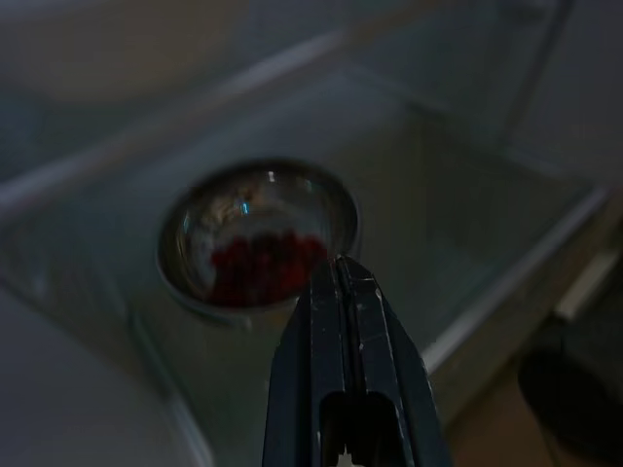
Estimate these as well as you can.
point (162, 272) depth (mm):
318
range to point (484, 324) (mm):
338
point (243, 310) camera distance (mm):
303
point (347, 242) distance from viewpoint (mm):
346
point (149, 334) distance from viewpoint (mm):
388
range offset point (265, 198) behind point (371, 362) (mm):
316
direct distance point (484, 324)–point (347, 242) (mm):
139
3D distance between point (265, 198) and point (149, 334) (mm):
178
